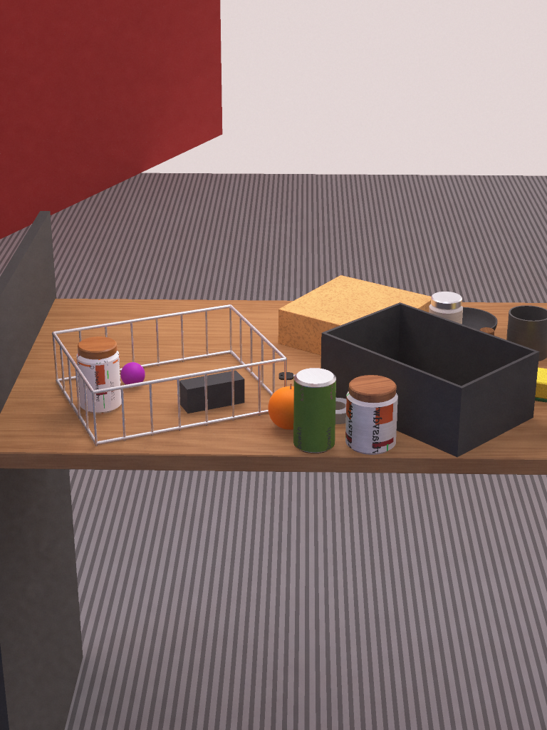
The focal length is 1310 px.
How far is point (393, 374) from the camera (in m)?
2.10
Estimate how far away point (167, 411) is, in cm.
219.3
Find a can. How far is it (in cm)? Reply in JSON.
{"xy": [314, 410], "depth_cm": 202.2}
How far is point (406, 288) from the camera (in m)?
5.22
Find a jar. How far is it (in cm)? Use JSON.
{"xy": [371, 415], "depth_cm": 201.9}
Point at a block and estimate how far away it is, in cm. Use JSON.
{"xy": [214, 391], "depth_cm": 219.1}
